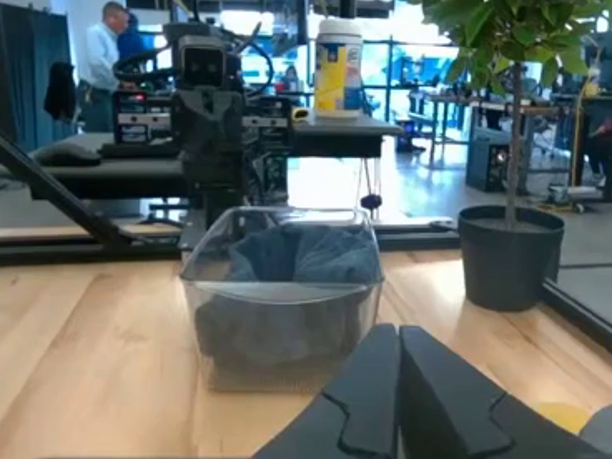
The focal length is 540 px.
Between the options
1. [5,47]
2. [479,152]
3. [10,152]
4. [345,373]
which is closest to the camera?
[345,373]

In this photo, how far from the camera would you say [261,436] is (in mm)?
388

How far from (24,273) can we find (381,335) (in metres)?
0.707

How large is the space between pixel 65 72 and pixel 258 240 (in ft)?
11.686

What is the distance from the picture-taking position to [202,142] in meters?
0.559

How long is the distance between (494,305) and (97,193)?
2.298 ft

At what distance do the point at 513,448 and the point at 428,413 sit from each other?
0.066 feet

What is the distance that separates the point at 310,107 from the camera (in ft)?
3.726

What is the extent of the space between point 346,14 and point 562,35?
2.498ft

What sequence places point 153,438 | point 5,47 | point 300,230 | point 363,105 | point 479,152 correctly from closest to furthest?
point 153,438
point 300,230
point 363,105
point 5,47
point 479,152

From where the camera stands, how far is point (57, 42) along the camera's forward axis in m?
3.748

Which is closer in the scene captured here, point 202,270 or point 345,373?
point 345,373

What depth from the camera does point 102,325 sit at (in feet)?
1.839

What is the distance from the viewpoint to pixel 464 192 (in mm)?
3914

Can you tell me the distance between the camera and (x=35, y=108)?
3.413 m

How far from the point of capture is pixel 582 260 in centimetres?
311.7

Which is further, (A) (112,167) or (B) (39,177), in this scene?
(A) (112,167)

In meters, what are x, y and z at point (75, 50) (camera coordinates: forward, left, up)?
(3.994, 1.607, 1.253)

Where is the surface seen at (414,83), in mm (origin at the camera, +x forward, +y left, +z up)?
(4607, -936, 1239)

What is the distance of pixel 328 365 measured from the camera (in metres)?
0.423

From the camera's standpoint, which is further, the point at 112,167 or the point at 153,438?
the point at 112,167

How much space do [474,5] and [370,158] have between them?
602mm

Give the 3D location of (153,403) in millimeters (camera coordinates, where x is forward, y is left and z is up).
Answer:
(429, 119, -137)
